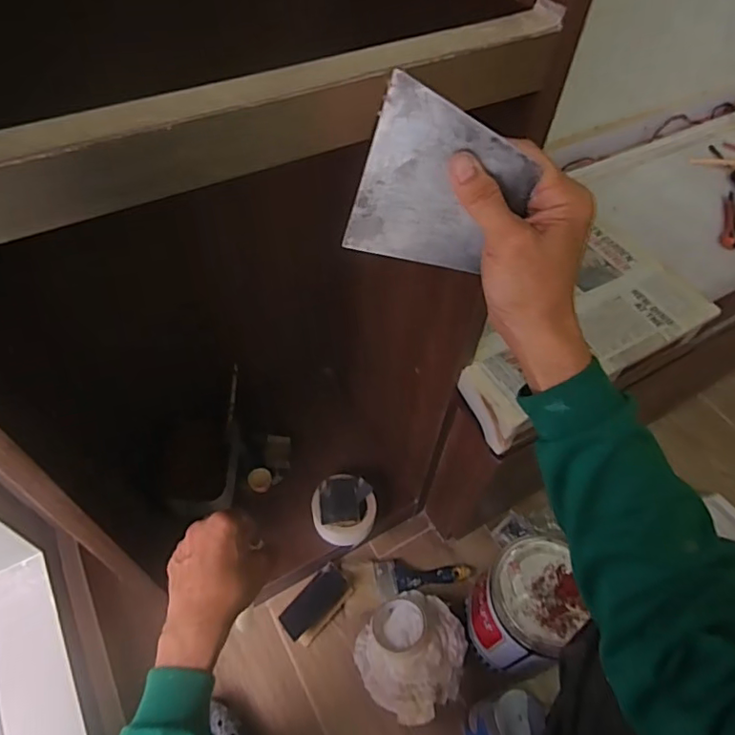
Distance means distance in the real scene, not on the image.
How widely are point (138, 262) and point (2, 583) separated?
47.3cm

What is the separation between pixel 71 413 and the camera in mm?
712

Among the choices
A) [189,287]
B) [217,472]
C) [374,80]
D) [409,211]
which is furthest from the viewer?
[217,472]

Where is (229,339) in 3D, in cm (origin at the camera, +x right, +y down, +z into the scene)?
(-22.7, -4.6, 89.3)

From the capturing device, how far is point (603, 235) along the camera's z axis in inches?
30.40

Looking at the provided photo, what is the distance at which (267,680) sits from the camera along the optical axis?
826 millimetres

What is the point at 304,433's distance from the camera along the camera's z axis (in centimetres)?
96.3

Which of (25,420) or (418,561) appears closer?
(25,420)

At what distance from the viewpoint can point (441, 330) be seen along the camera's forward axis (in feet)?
2.109

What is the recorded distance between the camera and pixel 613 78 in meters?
0.905

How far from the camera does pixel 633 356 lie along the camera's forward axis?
2.153 feet

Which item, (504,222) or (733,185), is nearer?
(504,222)

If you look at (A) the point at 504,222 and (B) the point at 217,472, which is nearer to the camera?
(A) the point at 504,222

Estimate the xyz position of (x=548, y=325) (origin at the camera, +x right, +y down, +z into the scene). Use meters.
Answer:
(0.105, -0.025, 0.315)

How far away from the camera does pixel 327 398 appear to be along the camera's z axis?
0.979 m

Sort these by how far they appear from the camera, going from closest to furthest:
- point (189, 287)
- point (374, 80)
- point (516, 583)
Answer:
1. point (374, 80)
2. point (516, 583)
3. point (189, 287)

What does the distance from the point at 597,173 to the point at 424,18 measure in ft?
2.039

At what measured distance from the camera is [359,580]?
887 mm

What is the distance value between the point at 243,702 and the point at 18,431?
506 millimetres

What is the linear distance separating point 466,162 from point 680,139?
0.983 metres

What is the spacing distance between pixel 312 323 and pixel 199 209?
273mm

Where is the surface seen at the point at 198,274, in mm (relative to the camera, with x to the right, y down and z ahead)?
(-257, -141, 823)

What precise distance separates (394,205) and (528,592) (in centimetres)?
59.2
